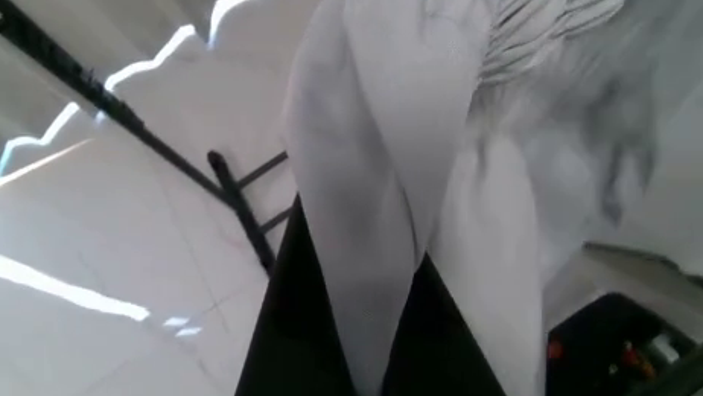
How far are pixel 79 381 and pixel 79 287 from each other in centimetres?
24.2

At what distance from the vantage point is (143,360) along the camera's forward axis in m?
1.146

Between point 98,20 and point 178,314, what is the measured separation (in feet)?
2.691

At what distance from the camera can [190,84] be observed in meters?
1.408

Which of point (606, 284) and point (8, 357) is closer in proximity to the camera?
point (606, 284)

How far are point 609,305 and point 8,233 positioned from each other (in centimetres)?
150.4

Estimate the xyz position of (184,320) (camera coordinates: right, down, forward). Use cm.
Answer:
(-40.5, 29.8, 116.2)

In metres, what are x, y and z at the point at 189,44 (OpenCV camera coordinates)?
(-0.493, -0.465, 1.452)

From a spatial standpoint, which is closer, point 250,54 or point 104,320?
point 104,320

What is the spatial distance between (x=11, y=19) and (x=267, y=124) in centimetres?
77.8

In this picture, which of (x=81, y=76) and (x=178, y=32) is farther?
(x=178, y=32)

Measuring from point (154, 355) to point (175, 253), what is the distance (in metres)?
0.253

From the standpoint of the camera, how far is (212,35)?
1450mm

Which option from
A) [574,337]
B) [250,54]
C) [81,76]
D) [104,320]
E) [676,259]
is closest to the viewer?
[81,76]

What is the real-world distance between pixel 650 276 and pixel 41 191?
1.495 meters

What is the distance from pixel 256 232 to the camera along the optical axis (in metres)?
1.188

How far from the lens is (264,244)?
117.3 cm

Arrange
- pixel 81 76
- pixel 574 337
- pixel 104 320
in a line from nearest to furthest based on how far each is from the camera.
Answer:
pixel 81 76, pixel 574 337, pixel 104 320

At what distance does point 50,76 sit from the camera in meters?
1.257

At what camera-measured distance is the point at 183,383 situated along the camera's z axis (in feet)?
3.640

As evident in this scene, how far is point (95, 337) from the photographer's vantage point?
1190 mm

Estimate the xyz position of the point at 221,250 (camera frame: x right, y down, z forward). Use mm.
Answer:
(-327, 132, 1210)

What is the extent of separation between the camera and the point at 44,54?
1.988 ft
